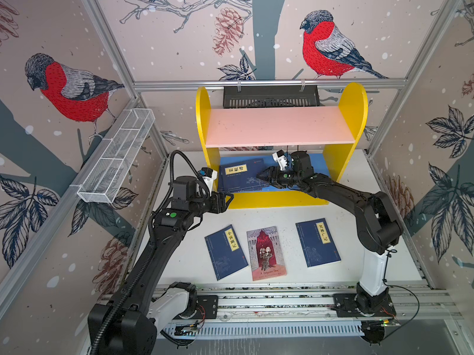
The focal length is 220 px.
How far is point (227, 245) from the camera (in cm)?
87.5
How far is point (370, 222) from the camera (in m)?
0.52
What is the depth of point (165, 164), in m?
1.24
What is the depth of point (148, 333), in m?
0.41
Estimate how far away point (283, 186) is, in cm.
86.2
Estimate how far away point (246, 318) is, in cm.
73.0
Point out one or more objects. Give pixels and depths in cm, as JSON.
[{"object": "black plastic tray", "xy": [242, 98], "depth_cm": 95.5}, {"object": "aluminium base rail", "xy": [247, 304], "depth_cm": 76.1}, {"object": "red Hamlet book", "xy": [267, 261], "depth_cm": 83.9}, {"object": "white wire mesh basket", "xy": [101, 185], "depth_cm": 70.5}]
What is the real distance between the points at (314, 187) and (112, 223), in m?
0.78
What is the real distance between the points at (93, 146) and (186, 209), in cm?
44.6
